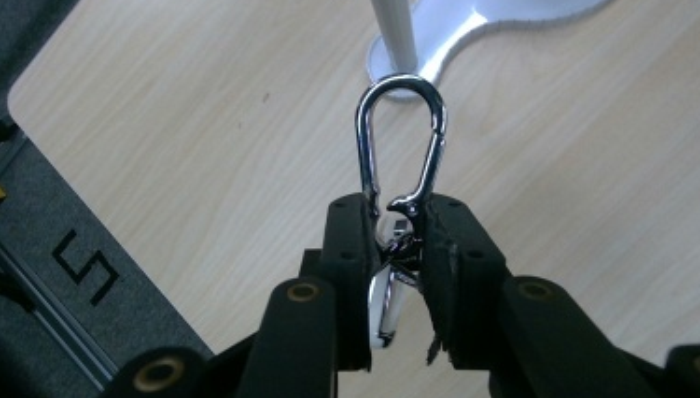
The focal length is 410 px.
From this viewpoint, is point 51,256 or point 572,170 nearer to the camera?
point 572,170

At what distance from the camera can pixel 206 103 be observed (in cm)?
36.0

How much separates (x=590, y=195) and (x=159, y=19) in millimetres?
394

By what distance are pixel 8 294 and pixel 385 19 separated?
136.9 centimetres

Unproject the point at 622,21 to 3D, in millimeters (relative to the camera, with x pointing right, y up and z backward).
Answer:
(201, 131, -289)

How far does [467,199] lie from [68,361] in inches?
50.01

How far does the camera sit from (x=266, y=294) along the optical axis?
0.34 metres

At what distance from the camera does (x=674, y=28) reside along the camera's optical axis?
0.28m

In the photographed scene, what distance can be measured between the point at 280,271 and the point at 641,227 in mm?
277

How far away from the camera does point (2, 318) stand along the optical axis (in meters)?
1.18

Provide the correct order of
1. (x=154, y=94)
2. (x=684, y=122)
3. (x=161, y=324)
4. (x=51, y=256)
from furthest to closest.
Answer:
(x=51, y=256) → (x=161, y=324) → (x=154, y=94) → (x=684, y=122)

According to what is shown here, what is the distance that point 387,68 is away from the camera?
314 mm

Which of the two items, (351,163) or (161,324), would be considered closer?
(351,163)

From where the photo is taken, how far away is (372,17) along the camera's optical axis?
1.081 feet

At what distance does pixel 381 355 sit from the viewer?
32.1 cm

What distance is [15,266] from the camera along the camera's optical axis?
1.16m

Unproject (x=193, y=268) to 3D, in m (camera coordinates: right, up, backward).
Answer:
(-0.137, -0.061, -0.358)

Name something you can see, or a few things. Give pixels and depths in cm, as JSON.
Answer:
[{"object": "white stand", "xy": [488, 10], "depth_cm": 29.7}, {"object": "carabiner", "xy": [400, 142], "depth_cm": 32.2}]
